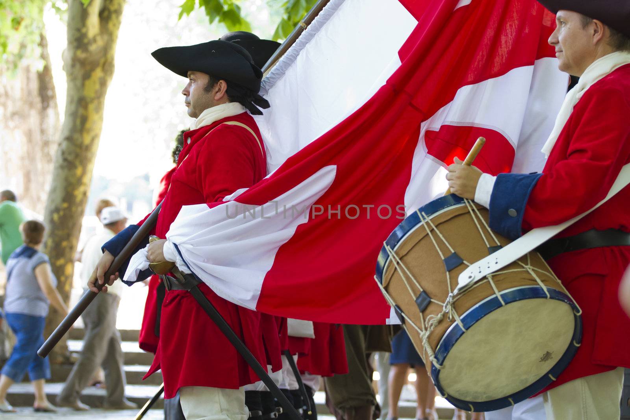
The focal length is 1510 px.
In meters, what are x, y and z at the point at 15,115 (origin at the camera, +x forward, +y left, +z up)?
(25.06, 4.96, 1.56)

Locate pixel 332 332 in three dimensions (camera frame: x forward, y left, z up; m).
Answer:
(9.68, -0.11, -0.78)

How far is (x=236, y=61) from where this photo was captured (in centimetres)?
711

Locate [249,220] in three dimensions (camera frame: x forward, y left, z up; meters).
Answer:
(6.39, 0.28, -0.04)

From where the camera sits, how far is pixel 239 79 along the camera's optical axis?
706 centimetres

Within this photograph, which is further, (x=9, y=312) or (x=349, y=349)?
(x=9, y=312)

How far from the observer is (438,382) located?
15.2ft

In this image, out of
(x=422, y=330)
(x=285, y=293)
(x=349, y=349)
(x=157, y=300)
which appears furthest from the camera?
(x=349, y=349)

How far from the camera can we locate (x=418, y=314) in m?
4.73

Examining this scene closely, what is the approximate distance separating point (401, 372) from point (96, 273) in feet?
20.4

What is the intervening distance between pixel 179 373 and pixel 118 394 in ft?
34.1

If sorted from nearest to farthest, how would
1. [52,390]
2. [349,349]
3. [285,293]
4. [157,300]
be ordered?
[285,293] < [157,300] < [349,349] < [52,390]

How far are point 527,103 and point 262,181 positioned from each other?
1.18 m

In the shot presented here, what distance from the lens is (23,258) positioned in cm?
1530

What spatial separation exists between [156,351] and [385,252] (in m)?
2.80

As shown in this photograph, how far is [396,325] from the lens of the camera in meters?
12.6

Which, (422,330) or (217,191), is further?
(217,191)

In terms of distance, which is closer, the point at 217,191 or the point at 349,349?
the point at 217,191

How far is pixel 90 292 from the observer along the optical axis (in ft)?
23.5

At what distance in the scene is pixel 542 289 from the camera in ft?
14.6

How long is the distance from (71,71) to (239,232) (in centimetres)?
1204

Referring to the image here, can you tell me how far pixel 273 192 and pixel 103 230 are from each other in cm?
955

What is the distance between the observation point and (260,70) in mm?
7430
